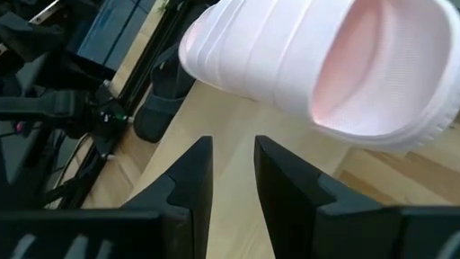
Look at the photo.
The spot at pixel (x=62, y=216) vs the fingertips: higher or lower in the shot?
lower
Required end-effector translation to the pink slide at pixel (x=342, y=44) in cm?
right: 6.8 cm / up: 2.5 cm / forward: 7.6 cm
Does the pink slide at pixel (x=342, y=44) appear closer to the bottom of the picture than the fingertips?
no
